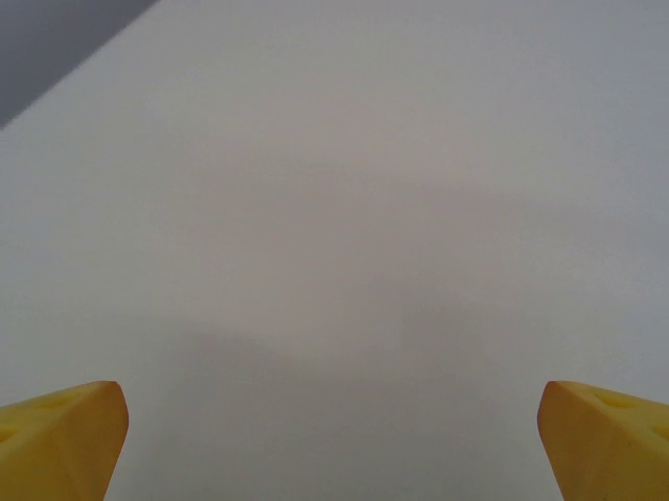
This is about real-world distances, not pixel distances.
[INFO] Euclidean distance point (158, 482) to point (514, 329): 13 cm.
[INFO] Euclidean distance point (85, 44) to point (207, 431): 28 cm.
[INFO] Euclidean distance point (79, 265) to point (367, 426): 14 cm.
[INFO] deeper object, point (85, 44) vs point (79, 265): Point (85, 44).
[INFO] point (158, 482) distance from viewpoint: 13 cm.
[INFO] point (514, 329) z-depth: 15 cm.
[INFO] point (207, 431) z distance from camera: 14 cm.
